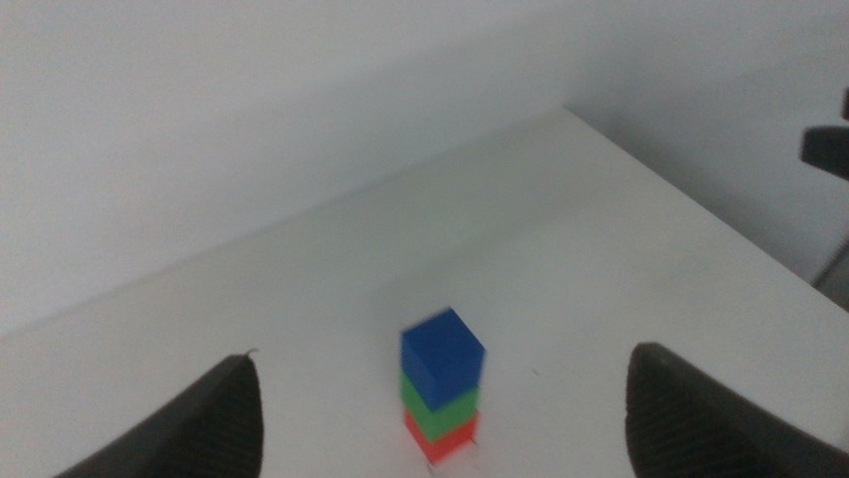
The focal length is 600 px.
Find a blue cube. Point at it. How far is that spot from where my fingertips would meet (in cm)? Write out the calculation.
Where the fingertips would meet: at (449, 386), depth ≈ 11.9 cm
Blue cube: at (443, 351), depth ≈ 46.9 cm
Ahead = object depth - fingertip depth = 46.9 - 11.9 = 35.0 cm
Right of the fingertips ≈ 0.6 cm
Down from the fingertips ≈ 5.7 cm
Straight-line distance = sqrt(ahead^2 + right^2 + down^2) = sqrt(35.0^2 + 0.6^2 + 5.7^2) = 35.5 cm
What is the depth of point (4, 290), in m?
0.624
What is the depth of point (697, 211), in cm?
79.0
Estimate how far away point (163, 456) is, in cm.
7.9
